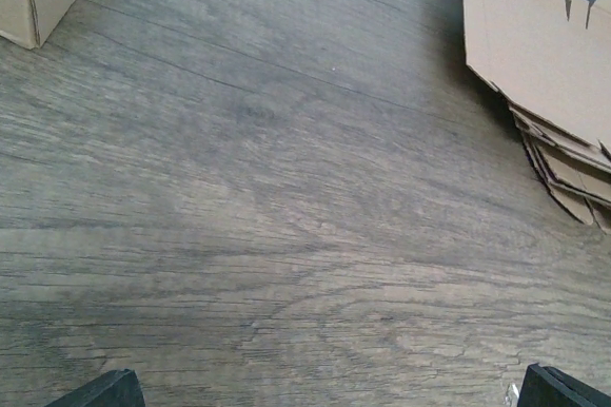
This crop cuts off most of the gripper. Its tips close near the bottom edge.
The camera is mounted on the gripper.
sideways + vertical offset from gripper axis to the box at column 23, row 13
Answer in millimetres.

139 to the left / 88 up

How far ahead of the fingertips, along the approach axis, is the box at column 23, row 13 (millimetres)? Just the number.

140

